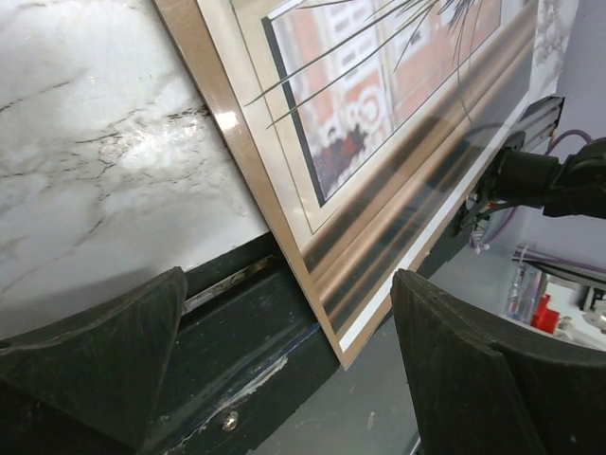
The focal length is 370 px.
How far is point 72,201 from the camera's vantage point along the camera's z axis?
0.121 m

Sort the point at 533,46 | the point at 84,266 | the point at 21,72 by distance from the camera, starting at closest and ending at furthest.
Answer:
the point at 21,72
the point at 84,266
the point at 533,46

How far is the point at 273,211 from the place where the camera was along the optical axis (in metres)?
0.186

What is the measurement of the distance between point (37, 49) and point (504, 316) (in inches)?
38.10

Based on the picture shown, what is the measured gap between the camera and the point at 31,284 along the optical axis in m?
0.119

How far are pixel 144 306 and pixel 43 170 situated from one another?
0.052 metres

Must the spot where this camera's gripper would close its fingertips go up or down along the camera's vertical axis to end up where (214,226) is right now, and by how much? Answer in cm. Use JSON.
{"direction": "up", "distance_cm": 2.1}

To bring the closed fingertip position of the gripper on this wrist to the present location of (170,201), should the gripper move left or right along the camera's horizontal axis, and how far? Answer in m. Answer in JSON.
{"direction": "left", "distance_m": 0.047}

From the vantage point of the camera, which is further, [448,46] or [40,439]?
[448,46]

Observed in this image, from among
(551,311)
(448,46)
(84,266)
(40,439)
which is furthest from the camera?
(551,311)

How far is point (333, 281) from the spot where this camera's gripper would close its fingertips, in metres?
0.102

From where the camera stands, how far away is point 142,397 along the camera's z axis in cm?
10.7

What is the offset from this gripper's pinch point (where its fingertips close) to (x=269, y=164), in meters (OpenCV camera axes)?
(-0.011, -0.050, 0.025)

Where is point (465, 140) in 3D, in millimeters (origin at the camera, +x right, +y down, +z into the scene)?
(150, -85, 345)

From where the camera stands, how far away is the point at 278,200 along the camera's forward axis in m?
0.186

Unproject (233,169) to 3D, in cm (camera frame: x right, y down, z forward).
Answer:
(-3.2, -2.8, 16.5)

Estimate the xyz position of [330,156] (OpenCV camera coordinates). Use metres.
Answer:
(0.014, -0.042, 0.207)

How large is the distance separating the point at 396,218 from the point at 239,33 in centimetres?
18.7

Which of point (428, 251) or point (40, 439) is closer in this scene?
point (40, 439)

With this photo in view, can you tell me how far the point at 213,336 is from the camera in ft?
0.625

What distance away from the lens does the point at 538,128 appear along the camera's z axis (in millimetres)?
578

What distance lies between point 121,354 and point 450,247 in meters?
0.393

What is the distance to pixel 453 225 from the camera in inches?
16.04

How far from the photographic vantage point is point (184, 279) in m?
0.146

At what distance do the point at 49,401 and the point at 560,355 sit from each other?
9.2 cm

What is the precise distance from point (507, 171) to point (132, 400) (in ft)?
1.492

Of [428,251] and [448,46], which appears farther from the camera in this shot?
[428,251]
